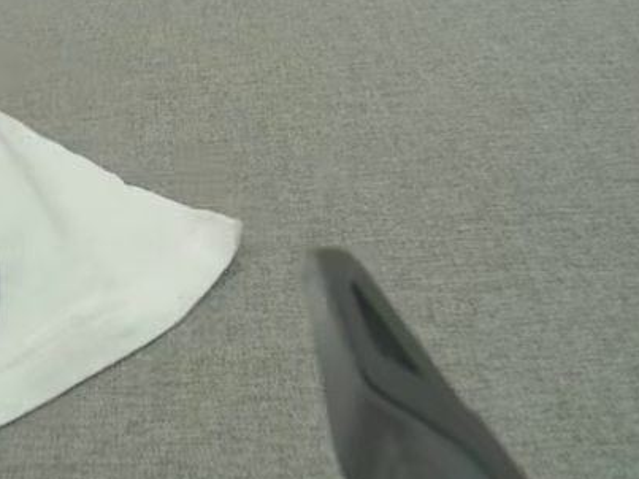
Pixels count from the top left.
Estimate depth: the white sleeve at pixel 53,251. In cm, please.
The depth is 19.8cm.
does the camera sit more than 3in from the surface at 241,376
Yes.
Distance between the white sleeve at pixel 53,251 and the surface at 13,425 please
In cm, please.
Best guess: 4.7cm.
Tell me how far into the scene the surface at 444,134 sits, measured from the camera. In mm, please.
265mm.
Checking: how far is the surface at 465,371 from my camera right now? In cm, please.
19.8cm, roughly.
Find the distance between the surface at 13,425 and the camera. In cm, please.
It's roughly 17.6cm from the lens.
